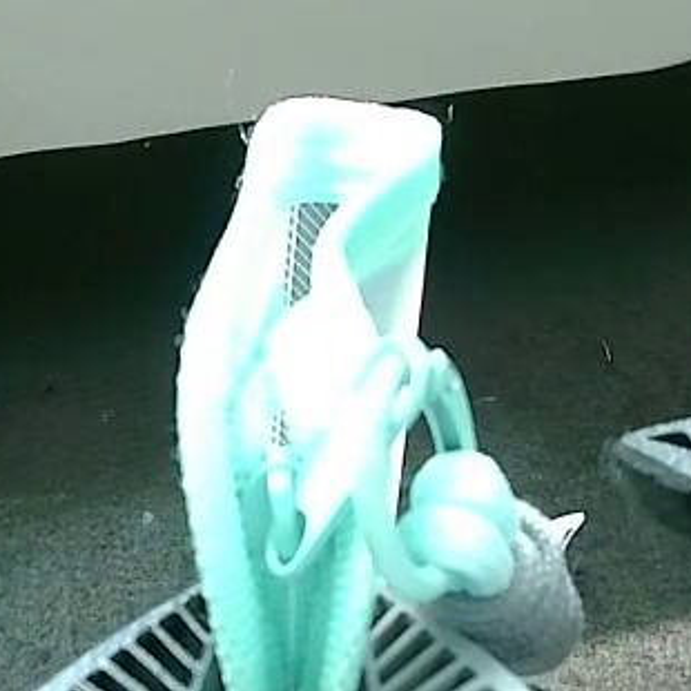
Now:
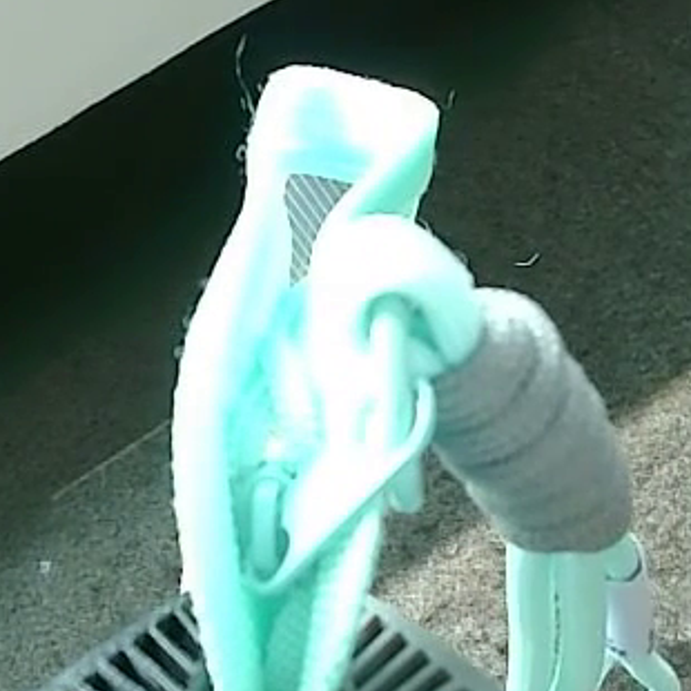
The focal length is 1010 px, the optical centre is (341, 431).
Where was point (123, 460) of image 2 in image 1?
hidden
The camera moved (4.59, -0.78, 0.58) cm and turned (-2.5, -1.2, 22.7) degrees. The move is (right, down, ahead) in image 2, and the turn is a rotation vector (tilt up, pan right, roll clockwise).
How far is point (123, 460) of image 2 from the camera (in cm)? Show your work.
In image 1: hidden, so can't triangulate
Depth ≈ 29.9 cm
